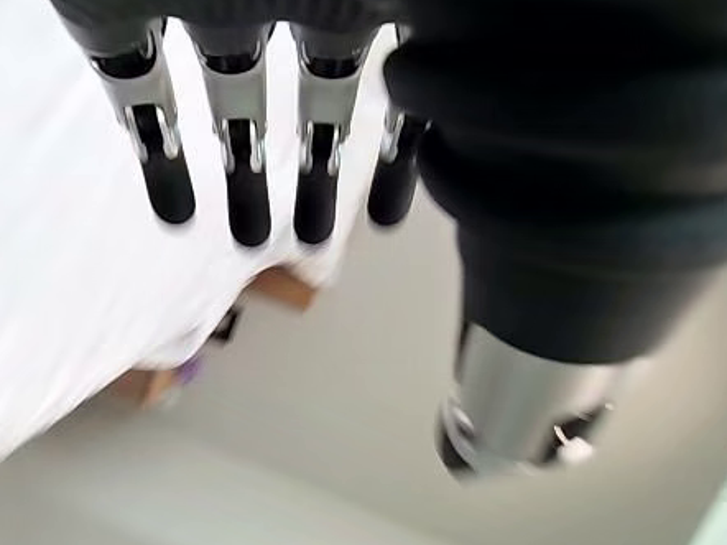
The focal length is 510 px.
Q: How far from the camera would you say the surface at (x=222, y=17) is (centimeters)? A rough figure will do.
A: 8 centimeters
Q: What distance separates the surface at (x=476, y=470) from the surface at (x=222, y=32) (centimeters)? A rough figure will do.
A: 15 centimeters
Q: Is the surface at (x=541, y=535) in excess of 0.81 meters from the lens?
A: yes
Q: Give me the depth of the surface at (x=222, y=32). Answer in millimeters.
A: 97 millimeters
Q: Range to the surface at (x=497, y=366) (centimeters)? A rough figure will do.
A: 12 centimeters
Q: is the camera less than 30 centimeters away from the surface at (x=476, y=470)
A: yes
